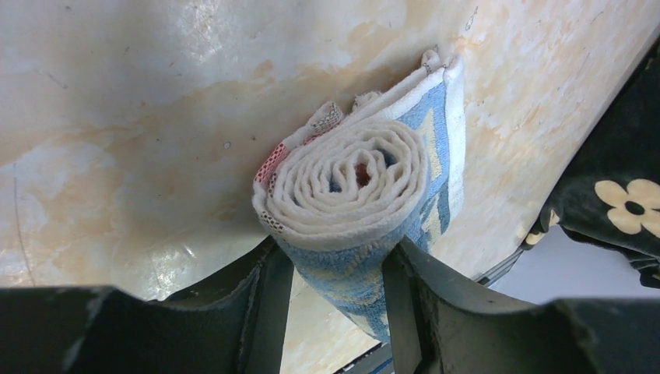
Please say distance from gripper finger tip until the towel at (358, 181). About 4.3 centimeters
